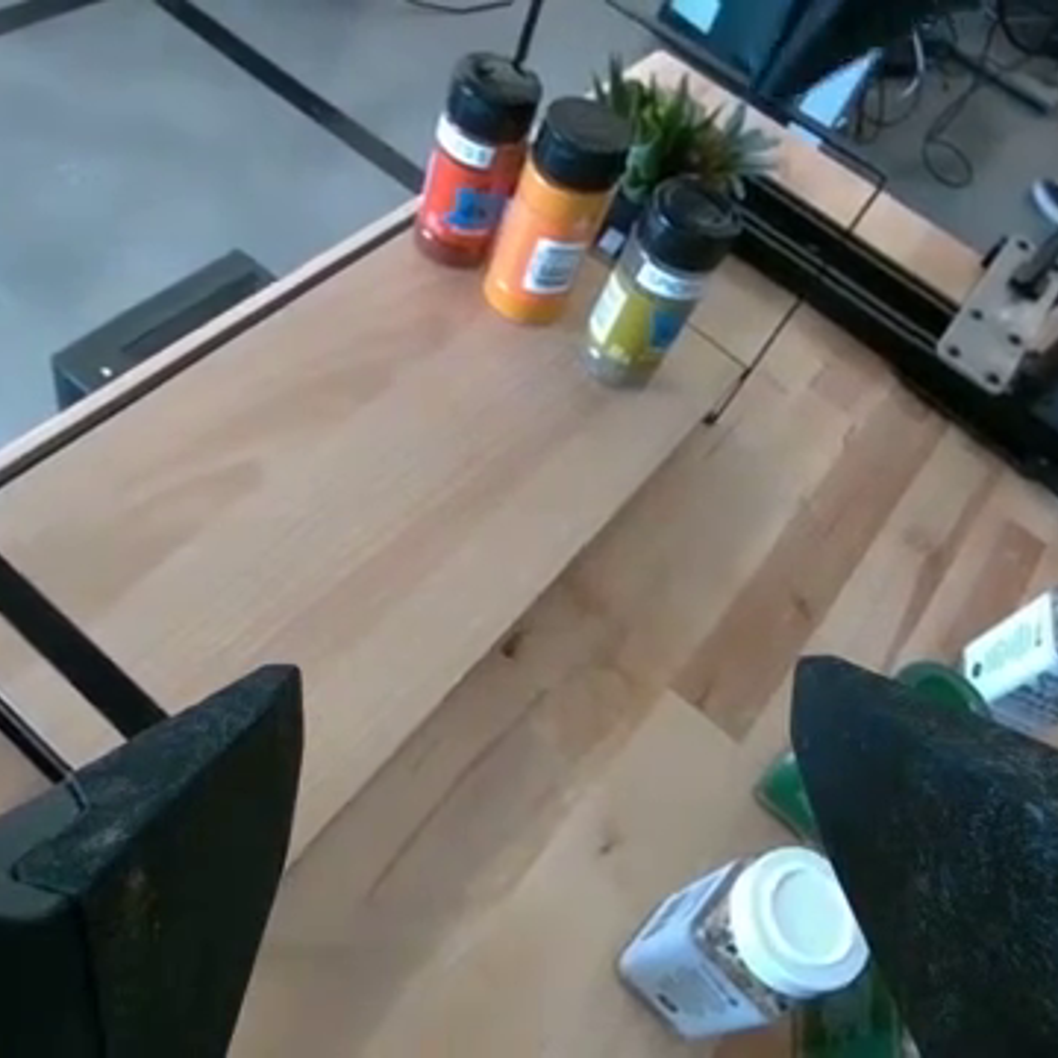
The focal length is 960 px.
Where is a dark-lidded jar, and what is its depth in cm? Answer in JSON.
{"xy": [674, 251], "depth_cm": 43.6}
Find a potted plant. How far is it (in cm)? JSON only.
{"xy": [695, 142], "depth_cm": 56.3}
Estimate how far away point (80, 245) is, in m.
1.602
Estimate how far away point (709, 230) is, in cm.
42.5
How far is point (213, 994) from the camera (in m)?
0.080
